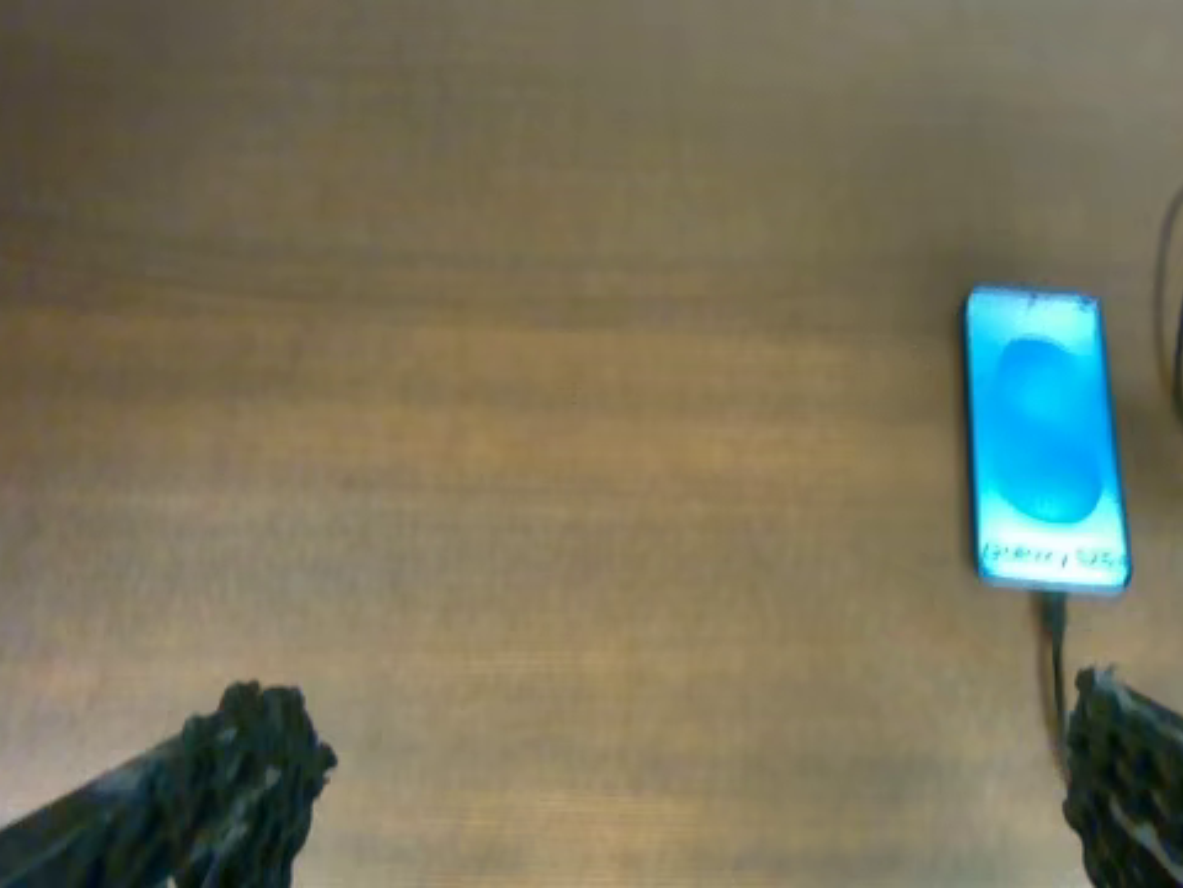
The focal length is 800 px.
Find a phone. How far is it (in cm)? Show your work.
Position in the image: (1051, 529)
Edges: (971, 445), (1114, 437)
Size in pixels = √((1114 - 971)² + (445 - 437)²) = 143 px
True size ≈ 7.4 cm
Distance from the camera = focal length × true size / size in pixels = 800 × 7.4 / 143 = 41.4 cm
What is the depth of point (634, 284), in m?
0.421
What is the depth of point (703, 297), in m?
0.421
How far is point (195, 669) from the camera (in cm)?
33.5
